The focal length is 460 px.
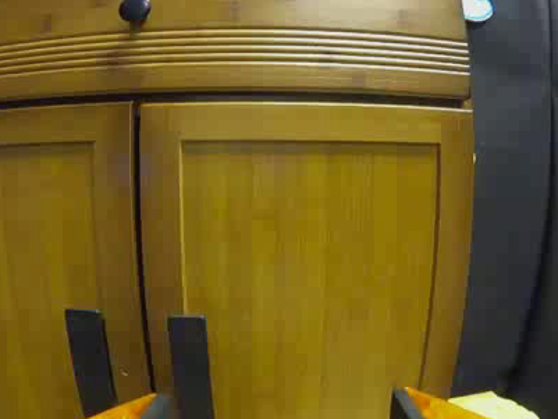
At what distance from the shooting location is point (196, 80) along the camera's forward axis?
1.089 feet

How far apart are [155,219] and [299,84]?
0.165 metres

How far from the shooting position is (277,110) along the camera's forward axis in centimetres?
33.3

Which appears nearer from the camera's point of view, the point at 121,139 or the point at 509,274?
the point at 121,139

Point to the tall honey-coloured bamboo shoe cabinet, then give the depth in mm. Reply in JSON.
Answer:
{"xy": [178, 145], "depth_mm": 332}

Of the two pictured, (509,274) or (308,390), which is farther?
(509,274)

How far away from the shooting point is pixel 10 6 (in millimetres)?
316

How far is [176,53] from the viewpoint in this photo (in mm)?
330

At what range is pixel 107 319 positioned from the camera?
347 millimetres

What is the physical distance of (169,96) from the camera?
33.8cm

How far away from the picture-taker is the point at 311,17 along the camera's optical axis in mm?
335

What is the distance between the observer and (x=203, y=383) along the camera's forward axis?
34.1 cm

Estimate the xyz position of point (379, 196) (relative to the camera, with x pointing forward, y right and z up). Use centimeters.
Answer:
(34.9, 8.0, 1.1)

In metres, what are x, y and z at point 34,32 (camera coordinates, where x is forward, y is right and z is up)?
(0.320, -0.215, 0.174)

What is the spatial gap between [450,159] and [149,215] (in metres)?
0.247

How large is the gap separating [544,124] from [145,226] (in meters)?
1.020

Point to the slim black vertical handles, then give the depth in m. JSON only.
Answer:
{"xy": [191, 379], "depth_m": 0.341}

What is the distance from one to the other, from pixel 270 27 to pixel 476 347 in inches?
45.02
